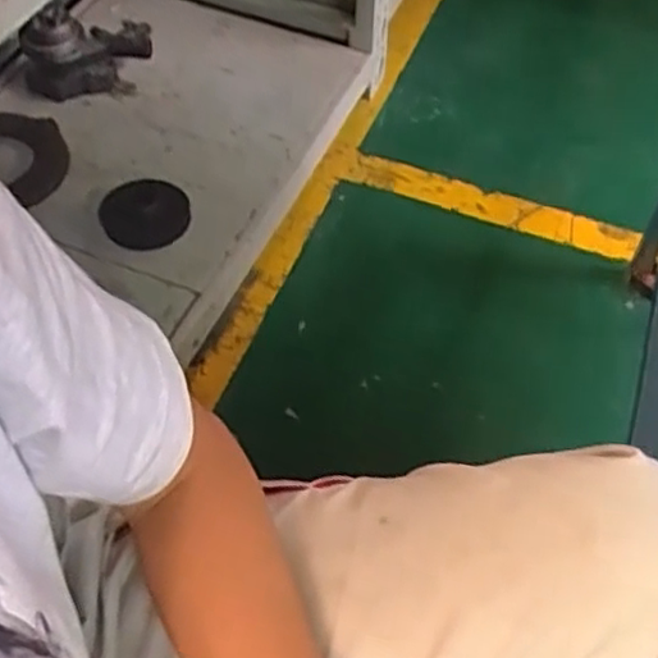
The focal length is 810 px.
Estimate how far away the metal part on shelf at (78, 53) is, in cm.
140.2
